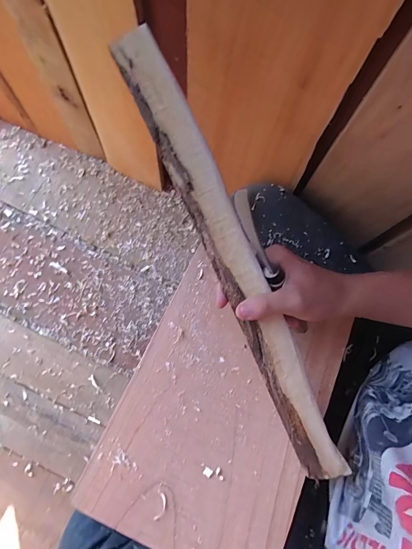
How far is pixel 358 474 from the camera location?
0.34 metres

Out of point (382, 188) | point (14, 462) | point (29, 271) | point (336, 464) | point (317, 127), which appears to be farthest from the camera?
point (29, 271)

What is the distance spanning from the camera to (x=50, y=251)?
0.64m

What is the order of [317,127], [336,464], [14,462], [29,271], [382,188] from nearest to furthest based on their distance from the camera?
1. [336,464]
2. [317,127]
3. [382,188]
4. [14,462]
5. [29,271]

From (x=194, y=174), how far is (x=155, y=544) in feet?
1.14

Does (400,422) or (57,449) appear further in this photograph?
(57,449)

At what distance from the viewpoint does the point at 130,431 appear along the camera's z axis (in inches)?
13.89

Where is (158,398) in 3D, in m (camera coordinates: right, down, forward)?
(-0.050, 0.131, 0.364)

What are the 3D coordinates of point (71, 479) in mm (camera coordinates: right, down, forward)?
(-215, 327, 549)

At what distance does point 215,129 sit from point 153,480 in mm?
406

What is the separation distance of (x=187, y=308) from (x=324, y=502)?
0.883 feet

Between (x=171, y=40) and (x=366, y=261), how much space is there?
1.238 ft

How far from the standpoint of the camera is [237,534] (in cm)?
33.2

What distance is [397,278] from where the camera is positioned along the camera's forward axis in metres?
0.33

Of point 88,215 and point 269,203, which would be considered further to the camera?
point 88,215

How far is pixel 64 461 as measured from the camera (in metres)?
0.56

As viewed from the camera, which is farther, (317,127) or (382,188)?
(382,188)

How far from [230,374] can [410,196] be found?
0.969ft

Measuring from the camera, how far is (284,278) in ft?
1.03

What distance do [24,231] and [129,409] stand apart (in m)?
0.45

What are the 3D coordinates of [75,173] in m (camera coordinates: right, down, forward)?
(-0.255, -0.197, 0.671)

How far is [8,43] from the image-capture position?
1.504ft

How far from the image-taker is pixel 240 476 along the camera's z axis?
1.137 ft
